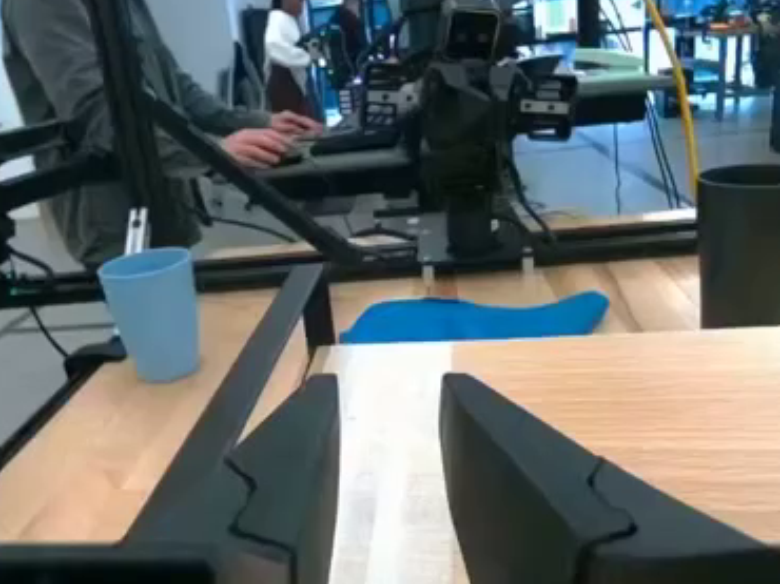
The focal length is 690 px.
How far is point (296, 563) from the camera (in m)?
0.061
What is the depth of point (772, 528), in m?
0.142
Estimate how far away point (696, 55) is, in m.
4.927
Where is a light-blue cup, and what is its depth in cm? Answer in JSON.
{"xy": [150, 277], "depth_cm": 55.4}
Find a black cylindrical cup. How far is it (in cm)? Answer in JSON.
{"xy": [753, 211], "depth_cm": 48.8}
